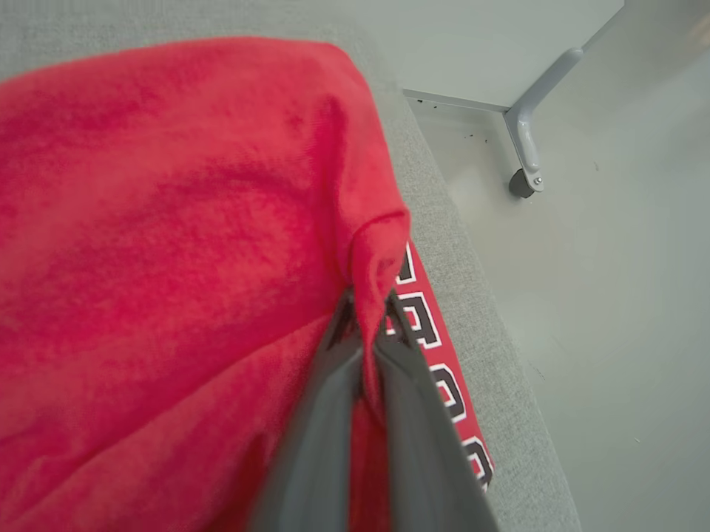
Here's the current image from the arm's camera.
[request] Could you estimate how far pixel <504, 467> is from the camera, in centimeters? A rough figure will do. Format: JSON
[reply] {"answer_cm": 17}
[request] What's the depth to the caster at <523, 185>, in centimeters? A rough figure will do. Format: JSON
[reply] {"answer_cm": 74}
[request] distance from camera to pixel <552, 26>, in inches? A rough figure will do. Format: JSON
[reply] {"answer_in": 27}
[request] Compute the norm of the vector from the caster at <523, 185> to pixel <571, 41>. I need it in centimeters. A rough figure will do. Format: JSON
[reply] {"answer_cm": 32}
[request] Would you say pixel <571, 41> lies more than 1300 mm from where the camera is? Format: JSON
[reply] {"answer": false}
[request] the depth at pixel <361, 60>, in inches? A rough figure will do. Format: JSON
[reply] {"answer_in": 10}
